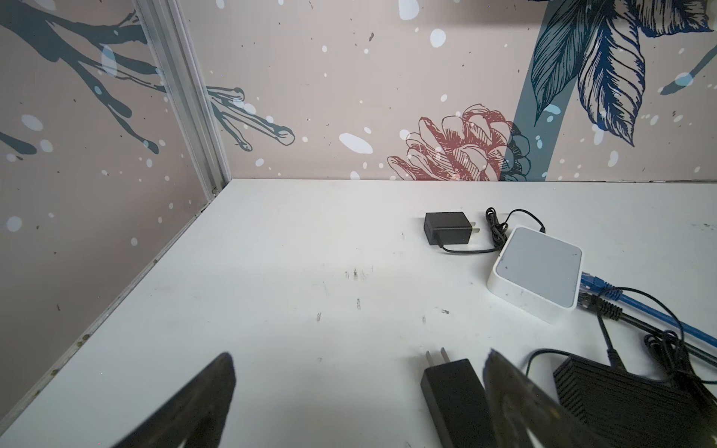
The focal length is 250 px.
Given the black power adapter at pixel x=454, y=396 and the small white box at pixel x=537, y=271, return the one closer to the camera.
The black power adapter
how far away is the black switch at pixel x=628, y=403 from the camera in this shot
16.4 cm
What's the depth to the spot at x=606, y=388?
17.2 cm
What's the depth to the spot at x=222, y=90?
42.6 cm
Compute the norm of the vector from the black switch at pixel x=628, y=403 to the small white box at pixel x=537, y=271.
10.7 cm
Looking at this photo, what's the depth of the spot at x=463, y=124?
44.9 cm
How far into the scene is the spot at x=93, y=109, counting from the camera?
28.9 cm
